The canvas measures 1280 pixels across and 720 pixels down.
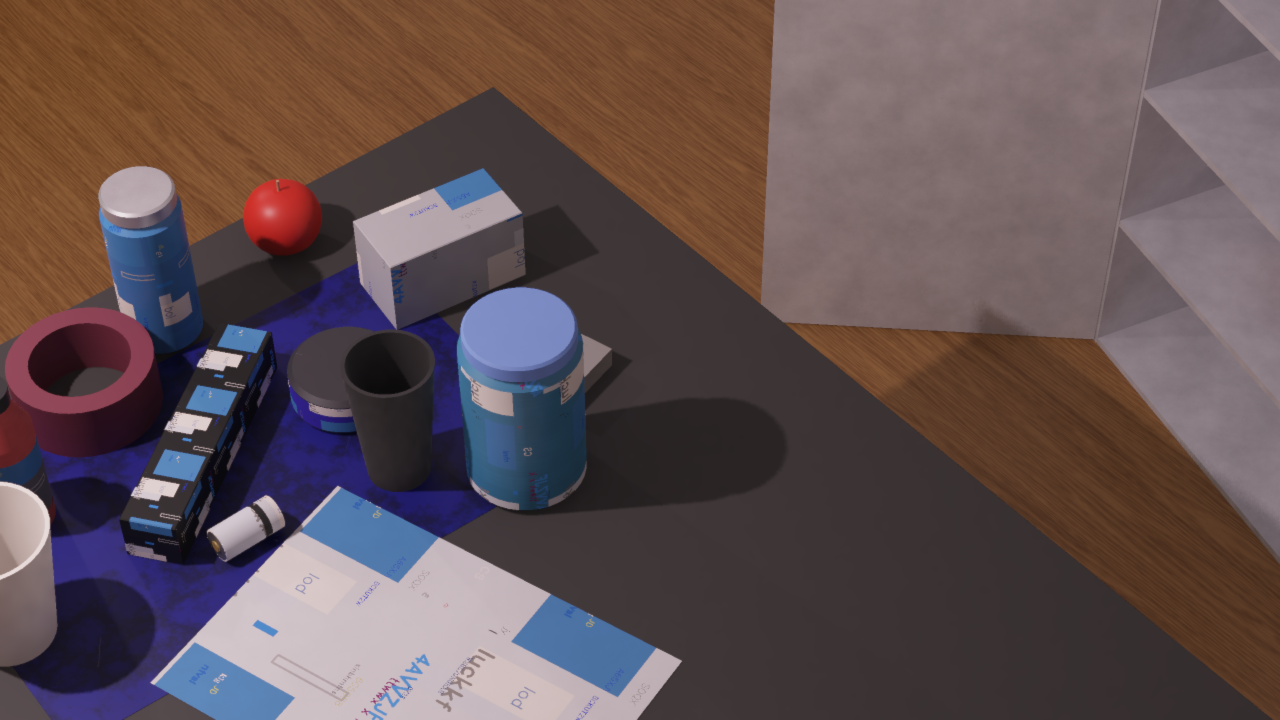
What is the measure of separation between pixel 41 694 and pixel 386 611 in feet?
0.789

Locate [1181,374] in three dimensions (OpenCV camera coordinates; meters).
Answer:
(0.642, 0.017, 2.903)

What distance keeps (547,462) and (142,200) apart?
14.06 inches

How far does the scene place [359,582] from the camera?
1.734 metres

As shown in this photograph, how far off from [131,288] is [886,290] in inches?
50.33

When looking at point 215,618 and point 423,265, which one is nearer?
point 215,618

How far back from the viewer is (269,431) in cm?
183.5

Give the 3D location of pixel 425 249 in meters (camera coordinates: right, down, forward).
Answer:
(-0.164, -0.084, 1.871)

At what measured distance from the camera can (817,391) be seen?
186.2cm

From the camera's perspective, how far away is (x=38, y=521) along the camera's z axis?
1660mm

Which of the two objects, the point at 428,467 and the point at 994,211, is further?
the point at 994,211

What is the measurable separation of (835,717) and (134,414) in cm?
56.7

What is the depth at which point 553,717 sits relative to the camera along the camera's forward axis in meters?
1.654

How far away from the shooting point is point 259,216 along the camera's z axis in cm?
192.9

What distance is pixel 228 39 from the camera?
11.013ft

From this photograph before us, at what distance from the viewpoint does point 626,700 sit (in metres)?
1.663

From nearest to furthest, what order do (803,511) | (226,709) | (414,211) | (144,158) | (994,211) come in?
(226,709) < (803,511) < (414,211) < (994,211) < (144,158)
